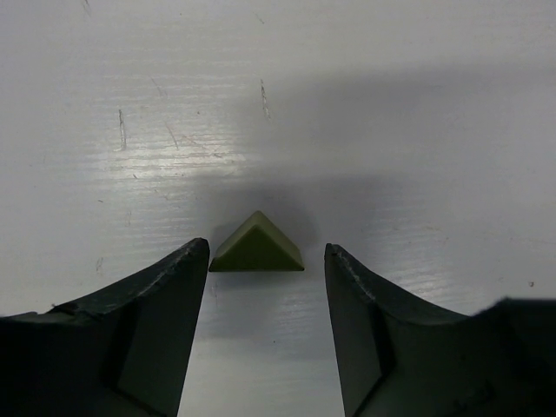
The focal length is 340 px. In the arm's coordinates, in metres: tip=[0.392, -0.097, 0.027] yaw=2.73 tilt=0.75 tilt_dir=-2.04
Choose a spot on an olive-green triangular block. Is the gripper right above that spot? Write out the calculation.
Olive-green triangular block: at (257, 245)
Spot straight below the gripper: (264, 249)
Offset right in the image ~ -0.003 m
Offset up in the image ~ 0.006 m
Image right, in the arm's axes = (cos(yaw), sin(yaw)) = (cos(2.73), sin(2.73)) = (-0.916, 0.400)
Image up, in the arm's axes = (-sin(yaw), cos(yaw)) = (-0.400, -0.916)
Move = offset right * image right + offset up * image up = -0.003 * (-0.916, 0.400) + 0.006 * (-0.400, -0.916) = (0.000, -0.007) m
New position = tip + move = (0.392, -0.097) + (0.000, -0.007) = (0.392, -0.104) m
Distance to move = sqrt(0.000**2 + (-0.007)**2) = 0.007 m
Lined up (within 0.02 m)? 0.007 < 0.02, so yes
